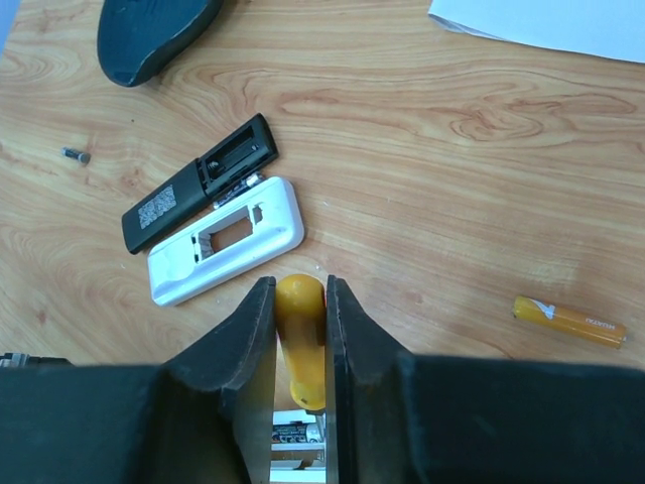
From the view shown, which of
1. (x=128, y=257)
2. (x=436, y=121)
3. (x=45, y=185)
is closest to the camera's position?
(x=436, y=121)

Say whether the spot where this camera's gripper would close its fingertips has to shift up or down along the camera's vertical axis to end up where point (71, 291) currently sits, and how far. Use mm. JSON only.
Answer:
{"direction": "down", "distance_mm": 30}

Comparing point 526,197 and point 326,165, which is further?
point 326,165

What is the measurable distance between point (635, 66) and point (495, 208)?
88mm

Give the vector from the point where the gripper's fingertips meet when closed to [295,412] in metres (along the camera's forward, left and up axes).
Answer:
(0.096, 0.001, -0.079)

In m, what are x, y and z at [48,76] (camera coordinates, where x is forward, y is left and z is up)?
(0.507, 0.336, 0.204)

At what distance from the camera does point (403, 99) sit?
263 millimetres

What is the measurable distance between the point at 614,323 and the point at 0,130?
0.683m

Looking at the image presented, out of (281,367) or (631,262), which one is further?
(281,367)

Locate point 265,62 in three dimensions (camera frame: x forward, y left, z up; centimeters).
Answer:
(32.7, 4.4, 13.8)

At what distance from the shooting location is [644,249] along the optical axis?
0.630ft

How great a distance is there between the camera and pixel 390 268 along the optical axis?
0.806 feet

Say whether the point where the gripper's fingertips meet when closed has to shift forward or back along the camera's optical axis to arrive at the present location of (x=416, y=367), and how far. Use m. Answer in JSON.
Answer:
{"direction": "back", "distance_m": 0.114}

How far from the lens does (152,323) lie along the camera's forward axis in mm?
331

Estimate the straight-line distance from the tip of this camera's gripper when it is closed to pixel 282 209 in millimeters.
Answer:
124

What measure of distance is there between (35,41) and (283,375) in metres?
0.573

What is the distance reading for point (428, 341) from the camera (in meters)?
0.227

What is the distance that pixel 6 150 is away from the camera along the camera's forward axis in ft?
1.724

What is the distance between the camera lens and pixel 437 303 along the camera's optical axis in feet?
0.752

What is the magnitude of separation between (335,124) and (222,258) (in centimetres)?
11.5

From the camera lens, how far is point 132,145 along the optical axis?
391 millimetres

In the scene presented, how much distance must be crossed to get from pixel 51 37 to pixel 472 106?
54.3 cm

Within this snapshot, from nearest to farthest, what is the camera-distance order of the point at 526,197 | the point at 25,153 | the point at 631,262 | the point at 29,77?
1. the point at 631,262
2. the point at 526,197
3. the point at 25,153
4. the point at 29,77

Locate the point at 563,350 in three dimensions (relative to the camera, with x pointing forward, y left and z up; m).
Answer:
(0.199, -0.108, -0.048)

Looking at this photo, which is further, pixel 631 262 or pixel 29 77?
pixel 29 77

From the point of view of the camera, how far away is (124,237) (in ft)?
1.132

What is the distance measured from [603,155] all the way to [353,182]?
12.8cm
